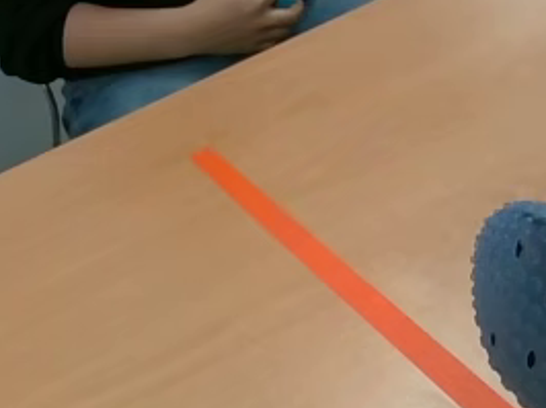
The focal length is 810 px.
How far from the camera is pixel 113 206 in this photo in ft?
1.896

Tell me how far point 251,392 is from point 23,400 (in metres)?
0.131

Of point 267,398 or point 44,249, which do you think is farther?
point 44,249

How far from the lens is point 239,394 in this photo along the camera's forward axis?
43.7 cm

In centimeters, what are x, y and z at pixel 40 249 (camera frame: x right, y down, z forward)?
(-16.4, 3.2, 55.1)

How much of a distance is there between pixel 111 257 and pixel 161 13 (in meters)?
0.475

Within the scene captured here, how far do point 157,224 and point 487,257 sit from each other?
443 mm

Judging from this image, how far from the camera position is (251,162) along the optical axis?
1.956ft

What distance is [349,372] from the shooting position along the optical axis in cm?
44.1

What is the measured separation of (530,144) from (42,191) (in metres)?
0.351

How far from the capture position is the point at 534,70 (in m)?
0.639

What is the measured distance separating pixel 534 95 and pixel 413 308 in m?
0.227

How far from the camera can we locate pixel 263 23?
946mm

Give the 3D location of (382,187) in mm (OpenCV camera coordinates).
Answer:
(71, -11, 556)

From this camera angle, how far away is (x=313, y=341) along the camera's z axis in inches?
18.10

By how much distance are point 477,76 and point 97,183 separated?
0.300 meters

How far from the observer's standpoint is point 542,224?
0.367 feet

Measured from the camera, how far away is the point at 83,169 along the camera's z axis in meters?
0.619

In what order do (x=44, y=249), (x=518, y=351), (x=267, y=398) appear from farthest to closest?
1. (x=44, y=249)
2. (x=267, y=398)
3. (x=518, y=351)

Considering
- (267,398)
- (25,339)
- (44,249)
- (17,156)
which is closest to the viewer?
(267,398)

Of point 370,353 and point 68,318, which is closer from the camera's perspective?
point 370,353

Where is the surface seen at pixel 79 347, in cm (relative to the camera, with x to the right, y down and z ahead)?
(-11.7, 8.7, 47.5)
